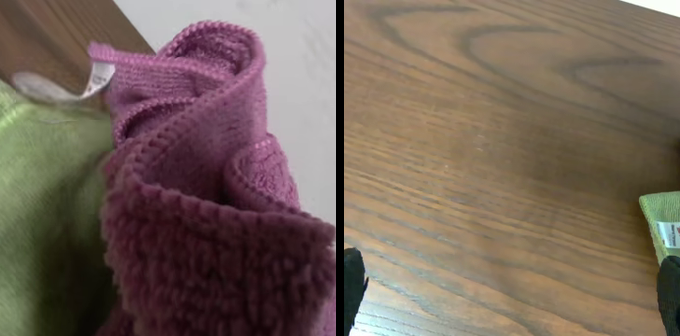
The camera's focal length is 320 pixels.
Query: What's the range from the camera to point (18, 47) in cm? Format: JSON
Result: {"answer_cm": 18.0}
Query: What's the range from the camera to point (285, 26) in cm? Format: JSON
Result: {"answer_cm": 21.8}
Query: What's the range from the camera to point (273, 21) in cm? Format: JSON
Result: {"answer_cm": 22.1}
